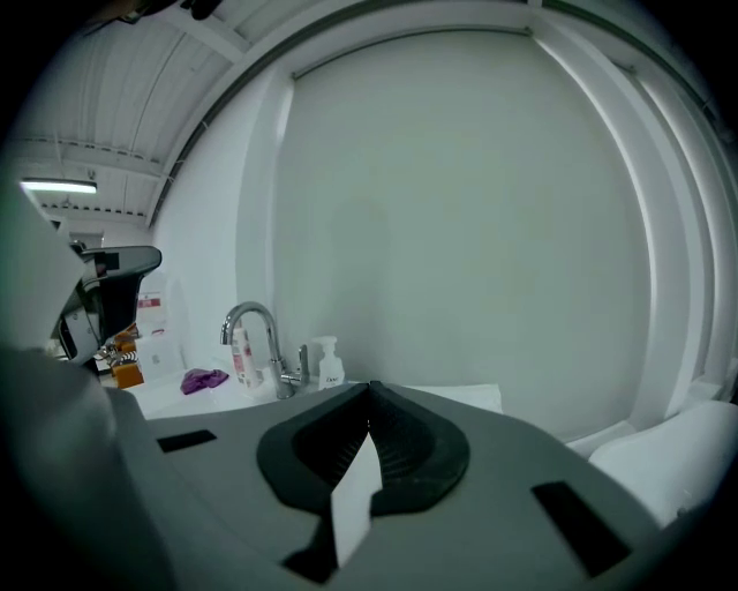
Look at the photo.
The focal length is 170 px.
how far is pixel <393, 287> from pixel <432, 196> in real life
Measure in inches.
11.1in

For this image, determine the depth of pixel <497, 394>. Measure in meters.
0.281m

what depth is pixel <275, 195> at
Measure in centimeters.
64.9cm

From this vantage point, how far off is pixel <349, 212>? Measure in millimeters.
524mm

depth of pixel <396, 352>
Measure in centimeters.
48.6cm

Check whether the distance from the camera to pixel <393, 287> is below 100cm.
yes

